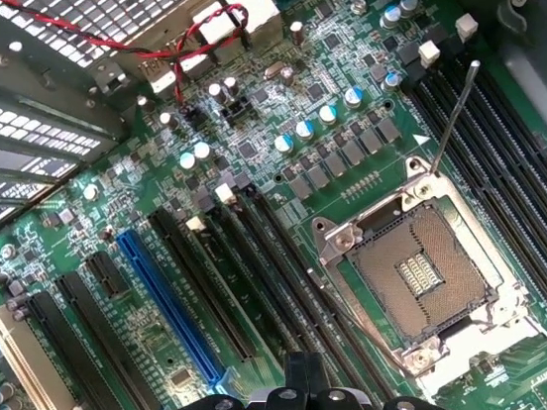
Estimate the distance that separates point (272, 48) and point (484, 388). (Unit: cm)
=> 20.5 centimetres
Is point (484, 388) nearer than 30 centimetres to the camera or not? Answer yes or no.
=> yes
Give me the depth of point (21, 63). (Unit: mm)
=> 145 millimetres
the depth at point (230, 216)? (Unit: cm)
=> 20.3 centimetres
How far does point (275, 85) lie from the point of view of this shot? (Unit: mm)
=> 204 millimetres
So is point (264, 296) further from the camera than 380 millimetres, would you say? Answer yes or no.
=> no
